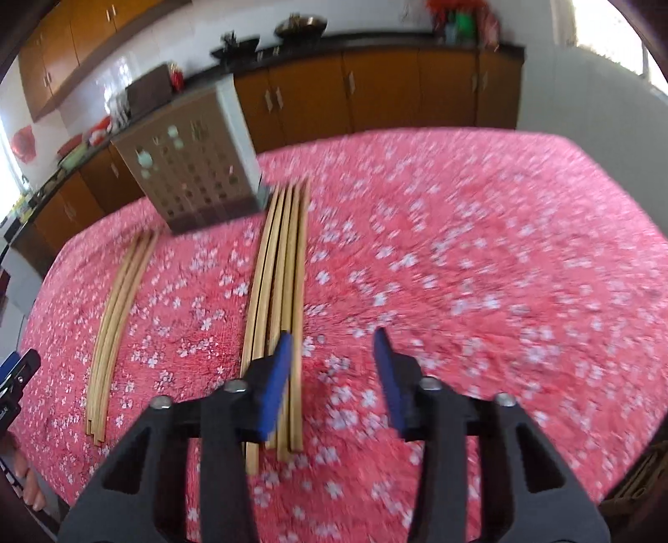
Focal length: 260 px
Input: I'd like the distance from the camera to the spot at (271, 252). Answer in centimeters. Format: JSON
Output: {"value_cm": 20.9}
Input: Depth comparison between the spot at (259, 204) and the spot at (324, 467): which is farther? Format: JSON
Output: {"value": "spot at (259, 204)"}
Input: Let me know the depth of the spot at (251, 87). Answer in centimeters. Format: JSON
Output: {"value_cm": 102.2}
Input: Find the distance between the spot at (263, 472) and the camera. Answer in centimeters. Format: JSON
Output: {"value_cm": 10.7}
